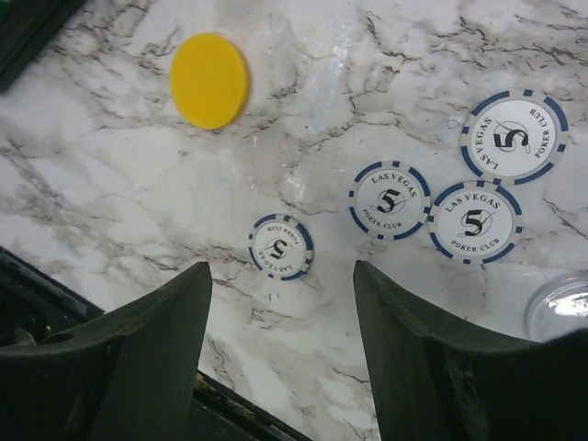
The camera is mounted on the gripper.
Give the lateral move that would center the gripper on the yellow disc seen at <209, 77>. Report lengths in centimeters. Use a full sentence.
The sideways correction needed to align the end effector with the yellow disc seen at <209, 77> is 4.1 cm to the left.
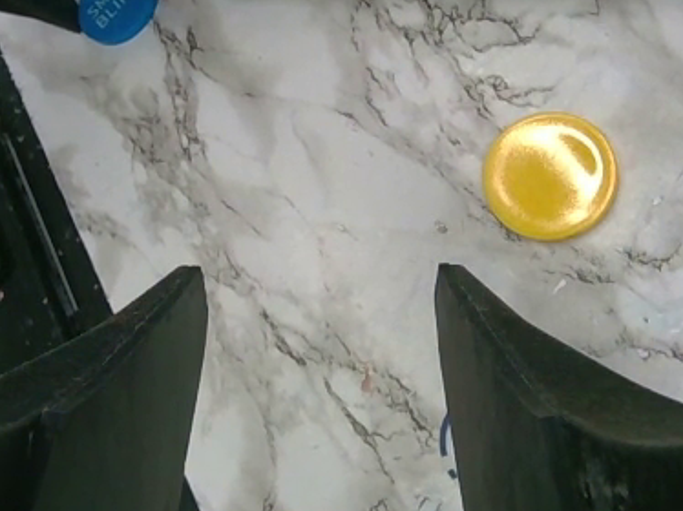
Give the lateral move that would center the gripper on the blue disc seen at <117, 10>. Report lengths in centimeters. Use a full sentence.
The sideways correction needed to align the end effector with the blue disc seen at <117, 10> is 11.4 cm to the left.
